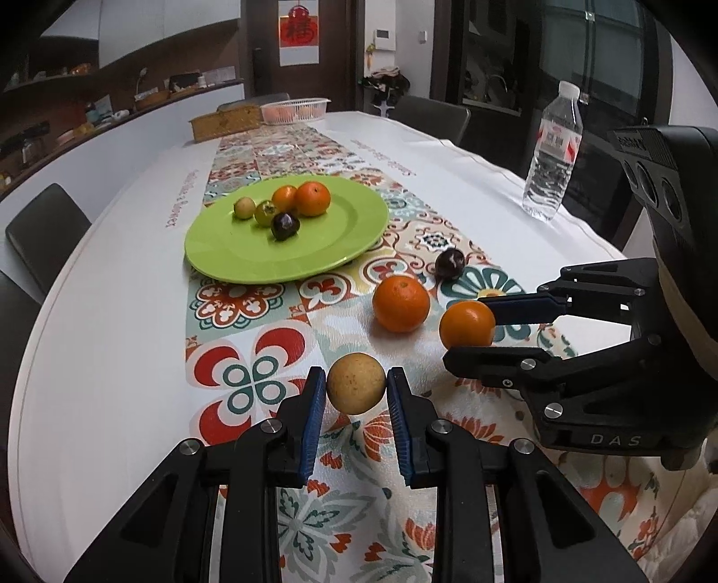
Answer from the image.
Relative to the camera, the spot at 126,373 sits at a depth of 15.9 cm.
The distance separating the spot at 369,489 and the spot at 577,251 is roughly 38.2 cm.
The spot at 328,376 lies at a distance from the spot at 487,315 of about 9.0 cm.
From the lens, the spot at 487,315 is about 13.8 cm away.
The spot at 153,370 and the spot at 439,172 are 49.4 cm apart.
